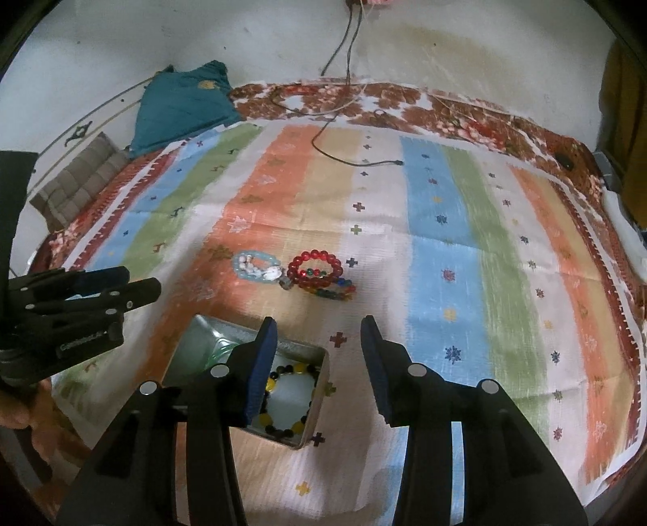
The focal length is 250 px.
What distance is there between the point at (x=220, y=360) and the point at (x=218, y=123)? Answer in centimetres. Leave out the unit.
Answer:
72.9
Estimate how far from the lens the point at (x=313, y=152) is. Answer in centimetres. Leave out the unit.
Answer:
51.9
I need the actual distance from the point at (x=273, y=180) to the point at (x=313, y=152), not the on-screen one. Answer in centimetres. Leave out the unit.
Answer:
12.8
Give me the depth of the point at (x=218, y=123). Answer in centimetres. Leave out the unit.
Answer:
65.8
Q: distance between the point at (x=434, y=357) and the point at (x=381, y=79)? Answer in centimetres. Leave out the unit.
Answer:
96.1
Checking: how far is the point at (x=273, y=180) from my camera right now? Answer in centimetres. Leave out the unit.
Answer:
46.1
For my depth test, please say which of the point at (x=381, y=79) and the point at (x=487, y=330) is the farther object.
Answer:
point at (x=381, y=79)
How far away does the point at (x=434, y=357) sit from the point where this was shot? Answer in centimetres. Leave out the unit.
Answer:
24.7
